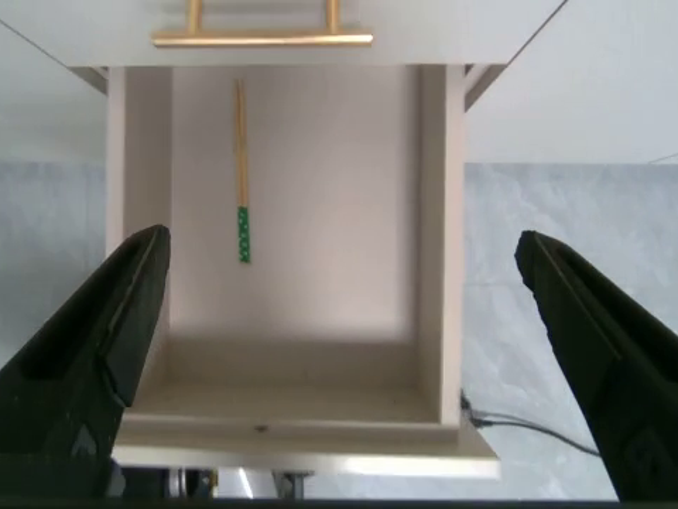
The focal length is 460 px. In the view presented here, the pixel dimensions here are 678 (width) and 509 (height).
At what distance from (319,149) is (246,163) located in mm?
95

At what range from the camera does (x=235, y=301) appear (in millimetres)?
593

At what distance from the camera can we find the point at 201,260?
59.0cm

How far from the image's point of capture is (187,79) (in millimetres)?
562

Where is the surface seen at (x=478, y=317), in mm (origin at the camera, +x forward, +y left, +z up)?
(956, -281, -128)

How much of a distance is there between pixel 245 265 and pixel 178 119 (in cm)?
20.1

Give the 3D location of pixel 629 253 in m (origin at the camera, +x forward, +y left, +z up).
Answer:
(0.939, -0.571, 0.001)

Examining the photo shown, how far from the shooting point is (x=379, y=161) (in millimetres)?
587

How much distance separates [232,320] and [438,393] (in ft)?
0.892

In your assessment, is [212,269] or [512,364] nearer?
[212,269]

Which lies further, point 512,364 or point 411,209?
point 512,364

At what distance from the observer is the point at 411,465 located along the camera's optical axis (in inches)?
17.56

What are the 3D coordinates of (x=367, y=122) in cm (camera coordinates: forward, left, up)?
(58.1, -3.6, 16.5)

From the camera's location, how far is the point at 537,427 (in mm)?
1014

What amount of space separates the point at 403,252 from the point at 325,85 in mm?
229

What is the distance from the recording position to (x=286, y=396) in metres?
0.556

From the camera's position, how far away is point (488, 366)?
3.232 ft

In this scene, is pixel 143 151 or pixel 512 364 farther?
pixel 512 364

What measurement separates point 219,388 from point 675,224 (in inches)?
36.04

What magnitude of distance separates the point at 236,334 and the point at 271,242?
0.419ft

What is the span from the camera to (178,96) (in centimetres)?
56.5
